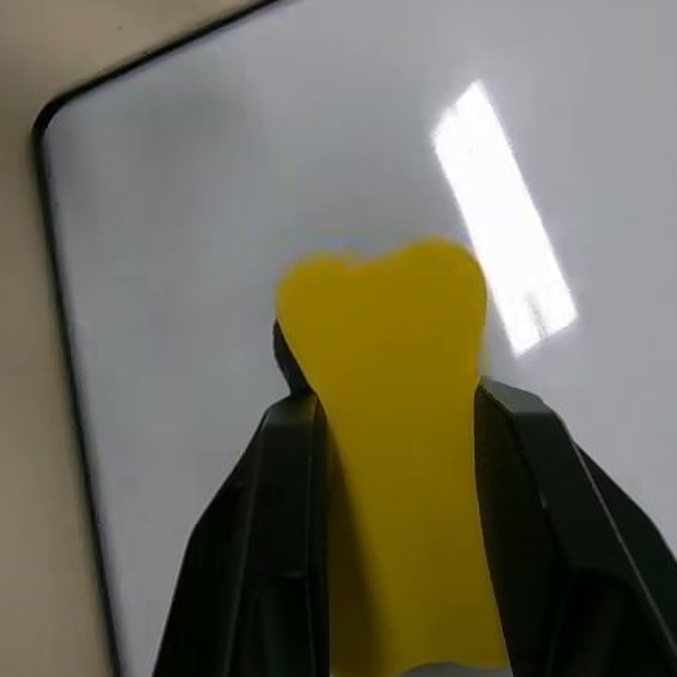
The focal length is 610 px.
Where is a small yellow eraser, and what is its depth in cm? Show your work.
Pixel: (384, 331)
Edge pixels: (376, 260), (424, 662)
Size in the image = √((424 − 376)² + (662 − 260)²) = 405 px
Physical size ≈ 6.1 cm
Depth = focal length × physical size / size in the image = 610 × 6.1 / 405 = 9.2 cm
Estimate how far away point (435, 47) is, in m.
0.151
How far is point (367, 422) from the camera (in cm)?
9.4
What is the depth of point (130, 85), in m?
0.169
